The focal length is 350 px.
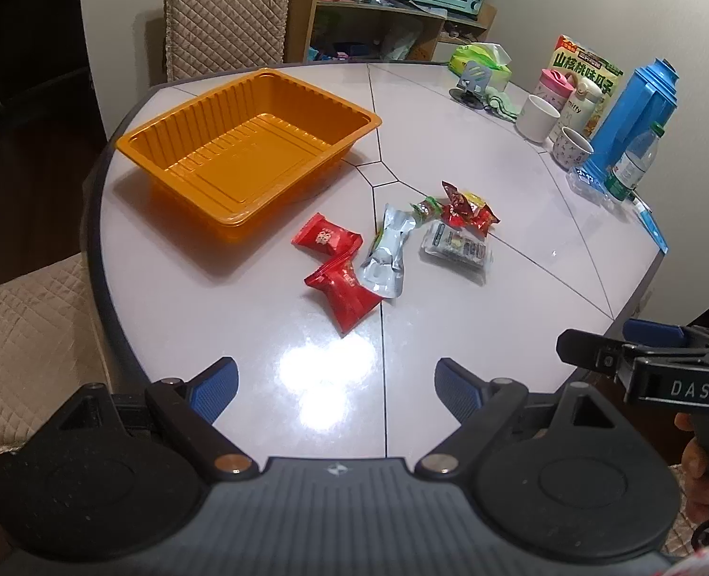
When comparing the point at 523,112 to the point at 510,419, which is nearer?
the point at 510,419

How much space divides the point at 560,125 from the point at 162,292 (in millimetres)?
863

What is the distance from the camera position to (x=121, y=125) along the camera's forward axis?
0.430 m

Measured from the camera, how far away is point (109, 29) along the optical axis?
2.605 feet

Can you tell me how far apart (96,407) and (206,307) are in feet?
0.830

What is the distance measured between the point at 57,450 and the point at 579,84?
36.15 inches

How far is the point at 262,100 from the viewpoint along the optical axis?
18.75 inches

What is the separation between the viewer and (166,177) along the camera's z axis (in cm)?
30.2

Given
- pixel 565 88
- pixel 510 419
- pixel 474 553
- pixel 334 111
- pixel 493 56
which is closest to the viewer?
pixel 474 553

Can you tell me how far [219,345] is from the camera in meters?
0.300

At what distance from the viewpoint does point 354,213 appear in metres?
0.420

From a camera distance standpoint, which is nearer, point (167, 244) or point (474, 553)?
point (474, 553)

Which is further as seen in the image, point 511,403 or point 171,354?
point 171,354

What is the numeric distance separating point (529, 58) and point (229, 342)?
1616mm

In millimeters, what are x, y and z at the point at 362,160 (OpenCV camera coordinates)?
(13, -182, 481)

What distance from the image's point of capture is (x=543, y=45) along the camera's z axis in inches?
42.03

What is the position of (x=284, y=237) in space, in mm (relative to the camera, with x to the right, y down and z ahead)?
(-77, -55, 378)

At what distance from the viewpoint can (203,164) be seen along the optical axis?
0.410 m

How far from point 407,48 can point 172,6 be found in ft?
3.247

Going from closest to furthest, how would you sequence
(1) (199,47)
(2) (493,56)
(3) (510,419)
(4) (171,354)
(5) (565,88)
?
(3) (510,419) < (4) (171,354) < (5) (565,88) < (2) (493,56) < (1) (199,47)

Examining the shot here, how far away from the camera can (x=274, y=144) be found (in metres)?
0.456

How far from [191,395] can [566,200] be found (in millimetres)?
687

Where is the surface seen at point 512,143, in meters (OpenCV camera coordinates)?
(0.329, -0.294, 0.633)
